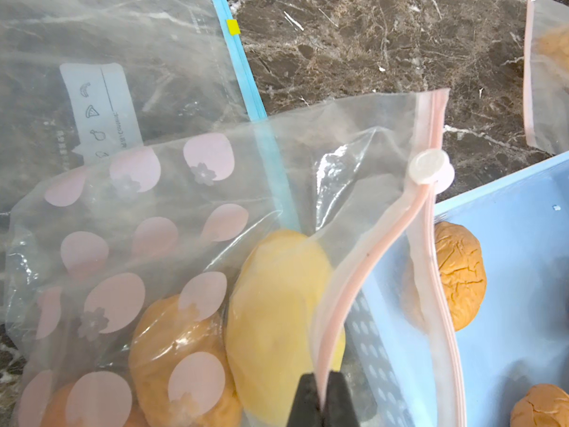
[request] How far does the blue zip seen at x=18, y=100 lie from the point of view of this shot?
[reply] The camera is 24.4 cm from the blue zip seen at x=18, y=100.
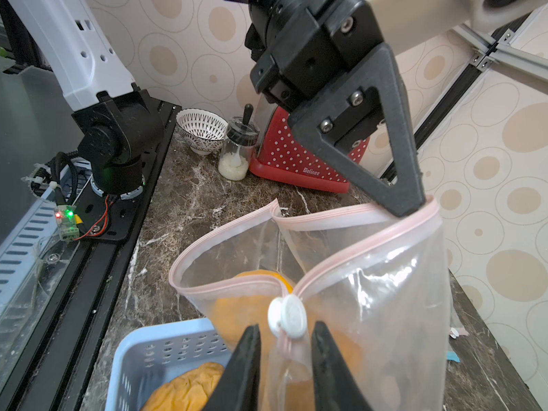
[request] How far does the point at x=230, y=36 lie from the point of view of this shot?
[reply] The camera is 52.2 cm from the point at x=230, y=36.
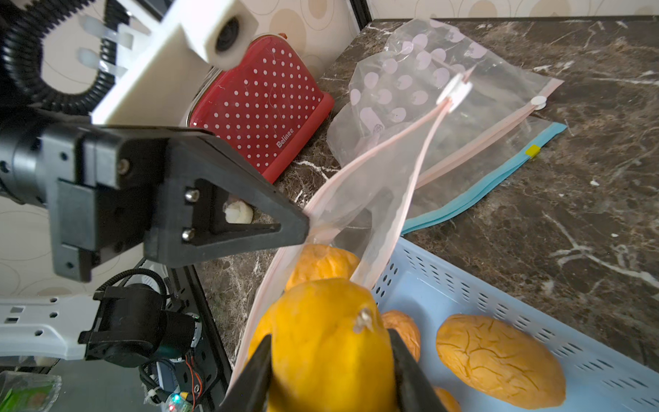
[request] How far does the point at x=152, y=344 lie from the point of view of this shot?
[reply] The camera is 33.3 cm from the point at x=152, y=344.
